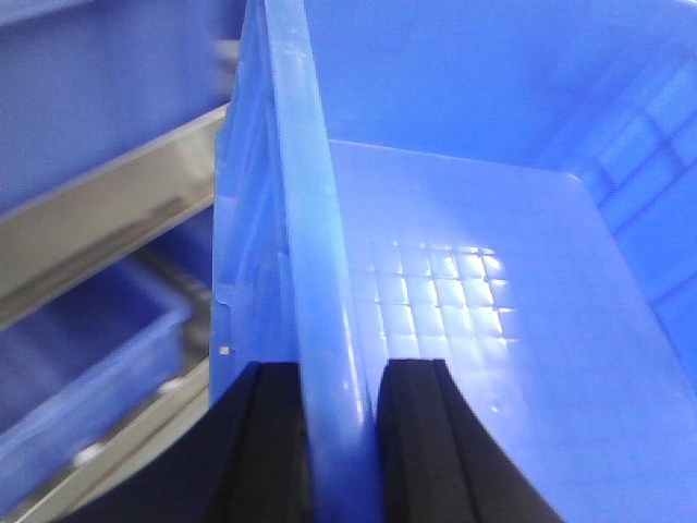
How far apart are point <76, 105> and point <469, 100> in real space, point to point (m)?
0.270 metres.

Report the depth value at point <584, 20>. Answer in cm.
31.4 centimetres.

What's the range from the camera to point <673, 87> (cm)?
34.6 centimetres.

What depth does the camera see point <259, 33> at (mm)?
180 millimetres.

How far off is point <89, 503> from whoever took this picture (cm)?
6.6 centimetres.

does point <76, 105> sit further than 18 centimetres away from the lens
Yes.

